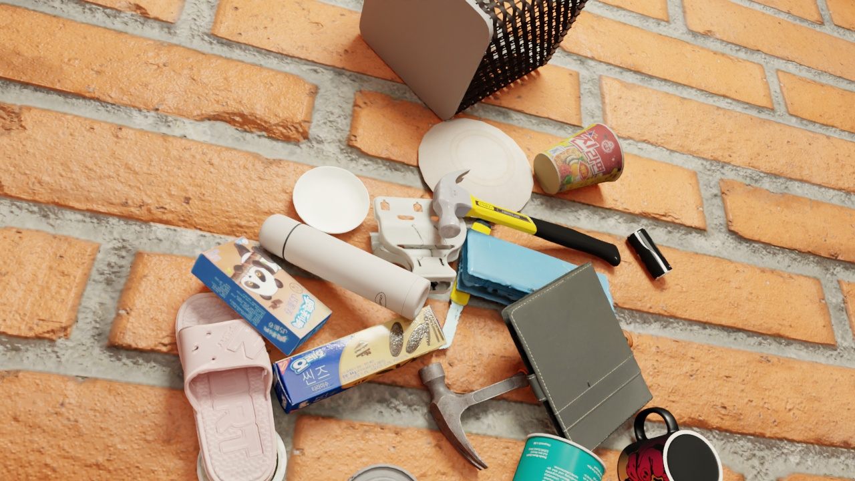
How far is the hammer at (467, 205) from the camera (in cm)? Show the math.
Opposite edges: (437, 221), (619, 251)
Physical size across the line of sight ≈ 26.4 cm
Size in the image = √((619 - 437)² + (251 - 221)²) = 184 px
Focal length ≈ 610 px
Distance from the camera = focal length × physical size / size in the image = 610 × 26.4 / 184 = 87.5 cm
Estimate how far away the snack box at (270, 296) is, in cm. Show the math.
Opposite edges: (213, 248), (312, 335)
Physical size across the line of sight ≈ 15.7 cm
Size in the image = √((312 - 213)² + (335 - 248)²) = 132 px
Distance from the camera = focal length × physical size / size in the image = 610 × 15.7 / 132 = 72.6 cm
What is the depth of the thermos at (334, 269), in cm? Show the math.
Opposite edges: (261, 224), (425, 302)
Physical size across the line of sight ≈ 22.5 cm
Size in the image = √((425 - 261)² + (302 - 224)²) = 182 px
Distance from the camera = focal length × physical size / size in the image = 610 × 22.5 / 182 = 75.4 cm
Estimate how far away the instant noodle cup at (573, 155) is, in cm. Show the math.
Opposite edges: (533, 167), (622, 148)
Physical size across the line of sight ≈ 14.2 cm
Size in the image = √((622 - 533)² + (167 - 148)²) = 91 px
Distance from the camera = focal length × physical size / size in the image = 610 × 14.2 / 91 = 95.2 cm
